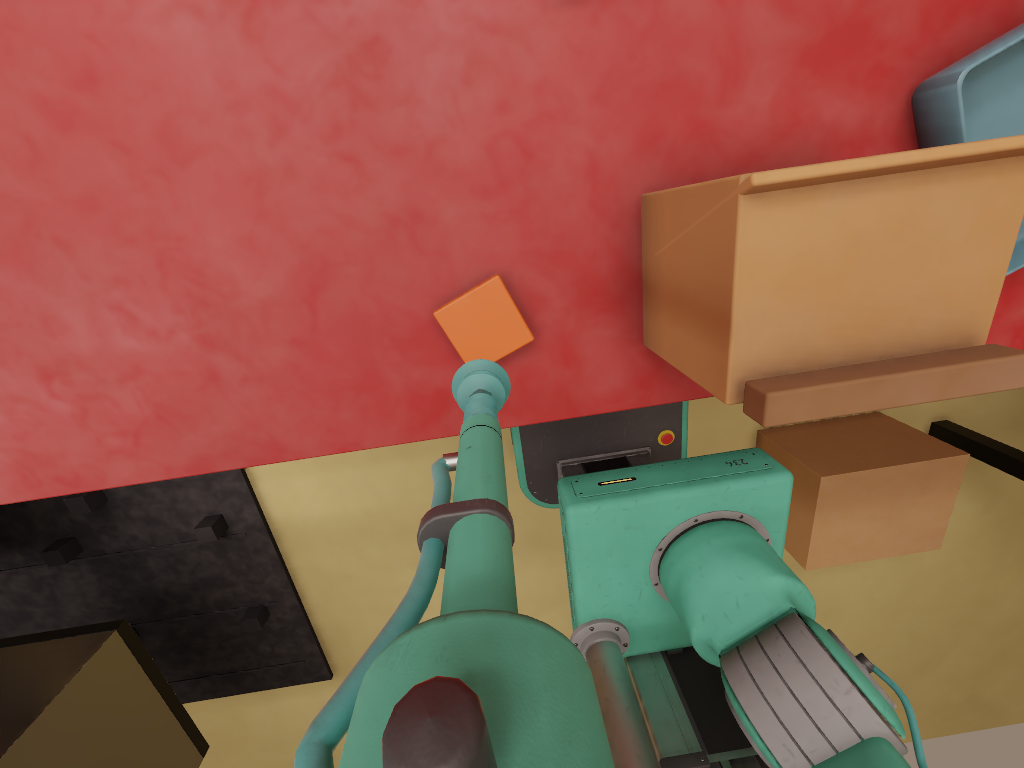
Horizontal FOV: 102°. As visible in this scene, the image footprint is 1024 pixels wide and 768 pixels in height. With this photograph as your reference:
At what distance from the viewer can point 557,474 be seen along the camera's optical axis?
117.6cm

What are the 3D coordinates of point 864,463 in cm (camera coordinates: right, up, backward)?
(105.3, -23.8, -123.1)

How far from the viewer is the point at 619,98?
0.29m

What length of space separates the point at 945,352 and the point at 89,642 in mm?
1550

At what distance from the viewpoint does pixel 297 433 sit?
362 mm

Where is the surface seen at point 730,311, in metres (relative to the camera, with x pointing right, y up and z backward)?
(0.115, 0.038, -0.217)

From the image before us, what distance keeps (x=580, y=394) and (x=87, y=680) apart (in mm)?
1300

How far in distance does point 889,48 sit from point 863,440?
142.7cm

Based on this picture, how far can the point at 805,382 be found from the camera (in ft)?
0.69

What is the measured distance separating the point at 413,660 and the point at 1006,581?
3.00 m

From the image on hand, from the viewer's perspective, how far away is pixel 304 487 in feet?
4.69

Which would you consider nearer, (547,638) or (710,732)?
(547,638)

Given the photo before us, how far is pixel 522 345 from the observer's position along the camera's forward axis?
1.103 feet

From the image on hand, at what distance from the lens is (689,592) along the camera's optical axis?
496 mm

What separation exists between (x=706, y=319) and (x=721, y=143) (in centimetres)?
15.8

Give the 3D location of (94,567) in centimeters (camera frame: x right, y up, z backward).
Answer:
(-147.4, -64.8, -145.4)

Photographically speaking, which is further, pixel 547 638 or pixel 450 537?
pixel 450 537

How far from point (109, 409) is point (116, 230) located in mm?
148

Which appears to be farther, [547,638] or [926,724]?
[926,724]

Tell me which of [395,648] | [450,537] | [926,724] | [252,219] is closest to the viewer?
[395,648]

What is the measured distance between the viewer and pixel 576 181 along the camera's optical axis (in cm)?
30.6

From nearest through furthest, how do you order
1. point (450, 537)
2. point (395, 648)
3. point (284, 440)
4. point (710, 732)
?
point (395, 648) → point (450, 537) → point (284, 440) → point (710, 732)

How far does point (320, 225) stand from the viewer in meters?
0.30
